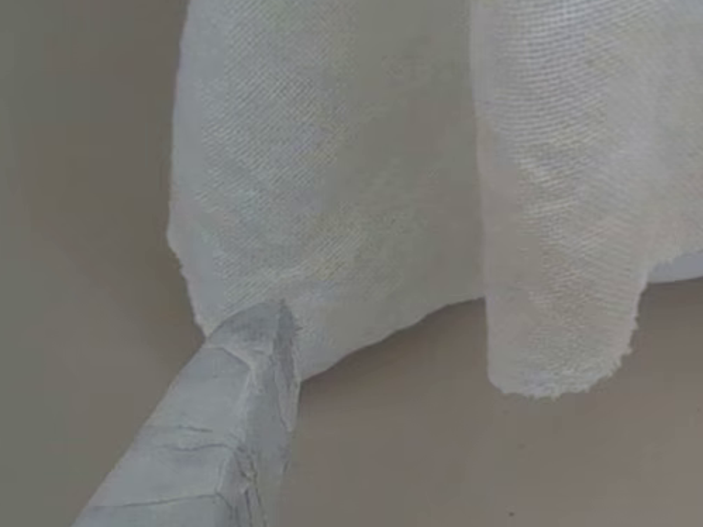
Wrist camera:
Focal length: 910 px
Point column 683, row 505 has a depth from the camera of 6.6 inches.
Point column 96, row 317 is more remote from the camera than point column 524, row 176 by 3.4 inches.
The camera sees point column 481, row 38 at a depth of 4.8 inches.
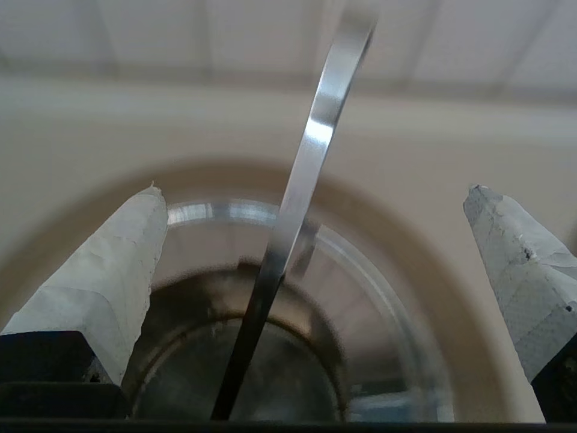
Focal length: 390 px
Point column 319, row 347 has a depth from the camera of 8.7 inches.
The camera sees point column 176, row 280 at a depth of 9.1 inches.
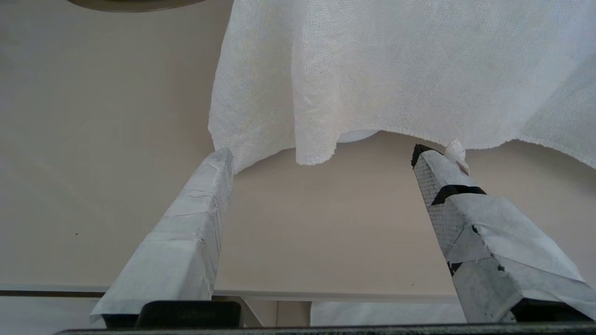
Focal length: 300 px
Point column 36, row 51 has a depth from the camera of 12.0 inches.
The camera sees point column 357, row 308 at a depth of 7.1 inches.
